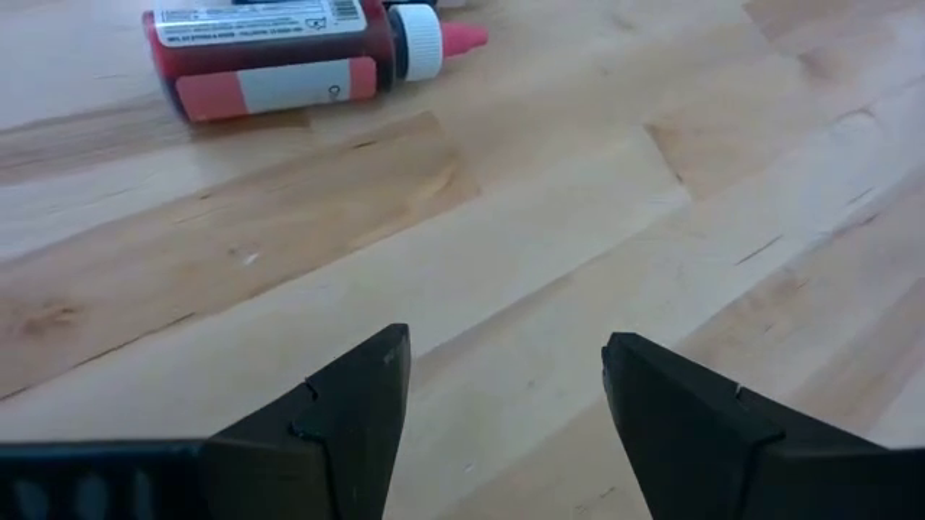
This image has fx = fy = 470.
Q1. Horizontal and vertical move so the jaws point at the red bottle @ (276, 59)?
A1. Left: 2.9 inches and up: 2.6 inches

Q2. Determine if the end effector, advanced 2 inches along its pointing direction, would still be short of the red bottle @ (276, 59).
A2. Yes

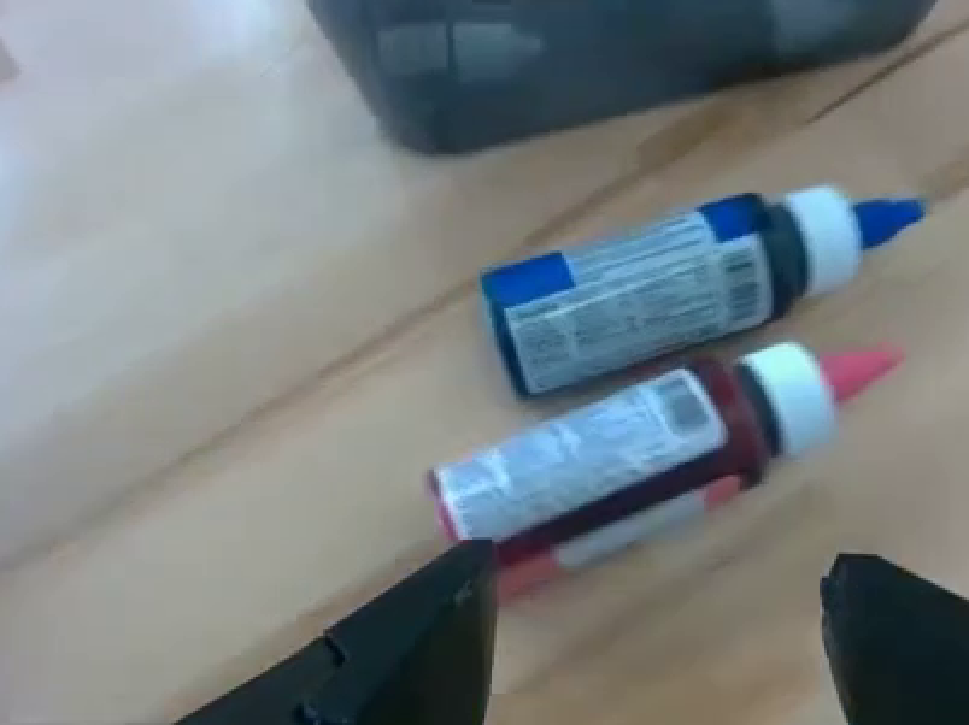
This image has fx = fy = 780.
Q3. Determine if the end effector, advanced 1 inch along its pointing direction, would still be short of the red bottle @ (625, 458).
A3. Yes

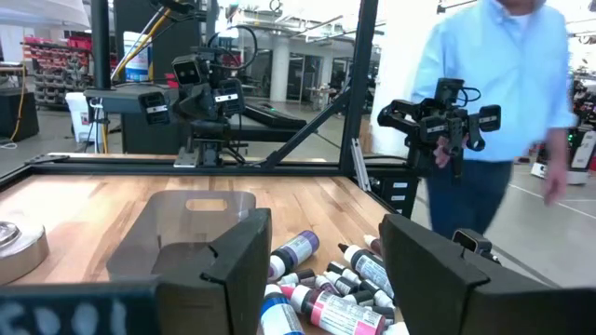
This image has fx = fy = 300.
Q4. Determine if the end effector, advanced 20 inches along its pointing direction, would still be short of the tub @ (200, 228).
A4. No

